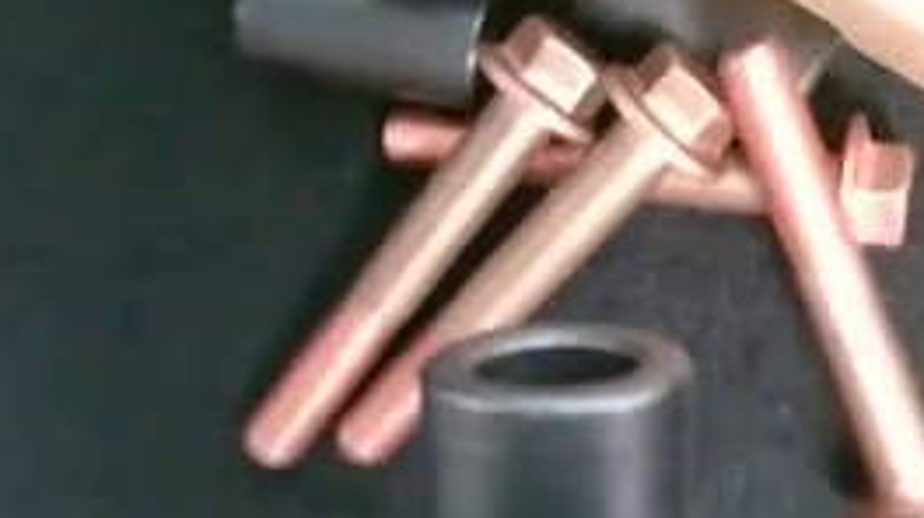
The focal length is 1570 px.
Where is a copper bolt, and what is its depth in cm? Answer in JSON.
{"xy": [547, 82], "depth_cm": 21.5}
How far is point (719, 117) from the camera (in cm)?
21.6
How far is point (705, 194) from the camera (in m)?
0.22
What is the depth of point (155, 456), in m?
0.24
